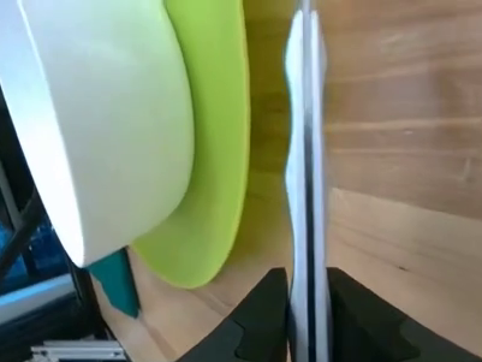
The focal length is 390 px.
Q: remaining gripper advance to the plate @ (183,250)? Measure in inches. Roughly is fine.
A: 4 inches.
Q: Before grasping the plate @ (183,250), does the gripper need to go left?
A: Yes.
